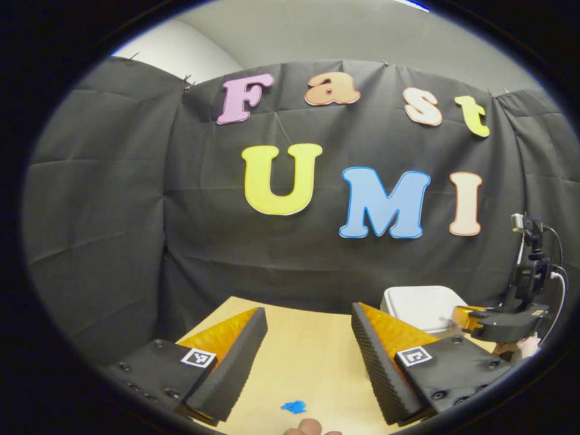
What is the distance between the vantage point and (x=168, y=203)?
897mm

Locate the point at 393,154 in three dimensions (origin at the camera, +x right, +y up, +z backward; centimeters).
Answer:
(40.0, 28.9, -64.9)

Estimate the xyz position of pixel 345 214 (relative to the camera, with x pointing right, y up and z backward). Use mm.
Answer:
(221, 16, -744)

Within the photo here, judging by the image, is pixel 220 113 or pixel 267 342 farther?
pixel 220 113

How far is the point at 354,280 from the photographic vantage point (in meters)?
0.76

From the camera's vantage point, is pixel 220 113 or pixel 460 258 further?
pixel 220 113

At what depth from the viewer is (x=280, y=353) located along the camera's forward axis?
50.3 centimetres

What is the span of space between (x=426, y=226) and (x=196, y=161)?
1.09 metres

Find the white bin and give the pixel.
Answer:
(423, 307)

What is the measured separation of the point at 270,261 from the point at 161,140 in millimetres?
947

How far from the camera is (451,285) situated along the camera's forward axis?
0.56 meters

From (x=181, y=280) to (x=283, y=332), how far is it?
0.69 metres

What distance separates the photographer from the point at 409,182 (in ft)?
2.10

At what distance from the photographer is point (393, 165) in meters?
0.65

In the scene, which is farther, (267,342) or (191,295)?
(191,295)

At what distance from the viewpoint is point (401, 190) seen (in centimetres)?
65.5

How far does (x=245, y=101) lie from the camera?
78.0 cm

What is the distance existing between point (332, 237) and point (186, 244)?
0.73 m
